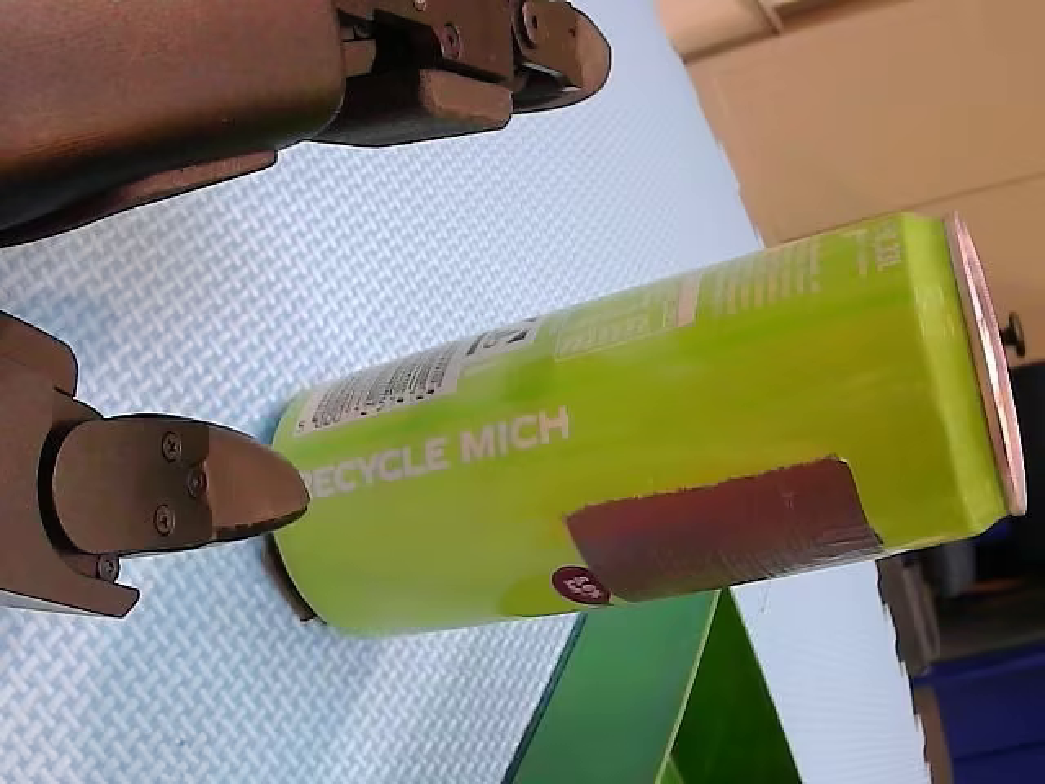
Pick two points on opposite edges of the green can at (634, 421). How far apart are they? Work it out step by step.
True span ≈ 5.3 cm
Edge pixels: (606, 297), (674, 594)
Span in the image = √((674 - 606)² + (594 - 297)²) = 305 px
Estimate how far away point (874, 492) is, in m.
0.158
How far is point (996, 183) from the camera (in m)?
2.257
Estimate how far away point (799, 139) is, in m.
2.445
